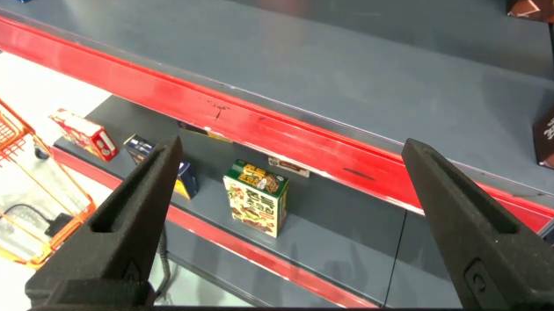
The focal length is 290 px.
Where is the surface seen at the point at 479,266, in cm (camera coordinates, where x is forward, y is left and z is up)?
(7.9, -5.5, -3.0)

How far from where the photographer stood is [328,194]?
26.29 inches

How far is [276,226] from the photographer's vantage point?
567 mm

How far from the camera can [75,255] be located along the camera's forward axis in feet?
0.226

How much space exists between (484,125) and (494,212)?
19.7 cm

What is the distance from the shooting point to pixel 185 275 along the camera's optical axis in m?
0.991

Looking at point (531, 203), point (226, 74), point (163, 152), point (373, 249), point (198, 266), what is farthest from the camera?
point (198, 266)

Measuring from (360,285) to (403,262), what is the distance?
0.340 feet

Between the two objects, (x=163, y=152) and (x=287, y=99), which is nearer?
(x=163, y=152)

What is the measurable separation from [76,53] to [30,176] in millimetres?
1438

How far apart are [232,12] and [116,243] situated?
32.1 centimetres

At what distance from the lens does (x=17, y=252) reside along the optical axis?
1.194 metres

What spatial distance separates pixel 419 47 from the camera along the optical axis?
0.996 ft

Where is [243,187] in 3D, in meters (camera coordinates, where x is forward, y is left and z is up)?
(0.509, 0.059, -0.056)

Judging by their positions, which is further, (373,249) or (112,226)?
(373,249)

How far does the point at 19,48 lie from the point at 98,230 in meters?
0.381

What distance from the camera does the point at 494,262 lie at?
0.074 meters

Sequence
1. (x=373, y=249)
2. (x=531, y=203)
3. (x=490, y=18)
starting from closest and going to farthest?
(x=531, y=203) → (x=490, y=18) → (x=373, y=249)

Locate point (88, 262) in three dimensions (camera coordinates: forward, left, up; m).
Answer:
(0.067, 0.044, -0.025)

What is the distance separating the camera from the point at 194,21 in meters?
0.322

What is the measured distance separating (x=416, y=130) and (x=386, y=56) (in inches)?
3.83

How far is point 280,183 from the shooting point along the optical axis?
50.1cm
